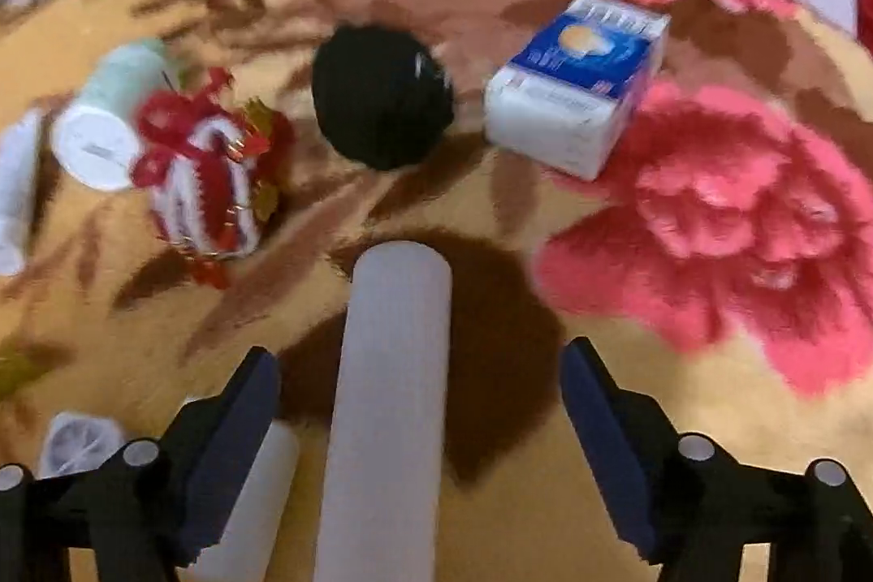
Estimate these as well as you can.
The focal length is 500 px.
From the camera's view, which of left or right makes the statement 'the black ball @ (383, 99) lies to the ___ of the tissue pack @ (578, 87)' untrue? Right.
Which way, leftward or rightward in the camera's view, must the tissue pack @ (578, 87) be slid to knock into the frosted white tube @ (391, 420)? Leftward.
